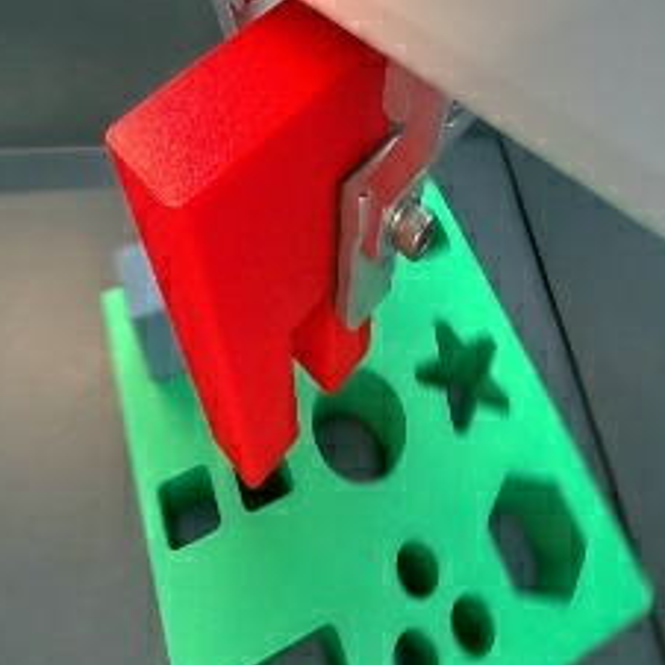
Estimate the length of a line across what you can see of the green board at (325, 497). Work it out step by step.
Physical size: about 23.0 cm
Edges: (152, 557), (558, 418)
Apparent size = sqrt((558 - 152)^2 + (557 - 418)^2) = 429 px
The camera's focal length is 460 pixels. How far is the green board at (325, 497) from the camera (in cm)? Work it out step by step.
Depth = focal length * physical size / apparent size = 460 * 23.0 / 429 = 24.7 cm
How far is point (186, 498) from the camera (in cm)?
25.6
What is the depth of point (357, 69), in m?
0.102
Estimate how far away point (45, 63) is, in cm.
33.9
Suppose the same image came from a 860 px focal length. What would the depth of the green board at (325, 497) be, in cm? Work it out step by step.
Depth = focal length * physical size / apparent size = 860 * 23.0 / 429 = 46.1 cm
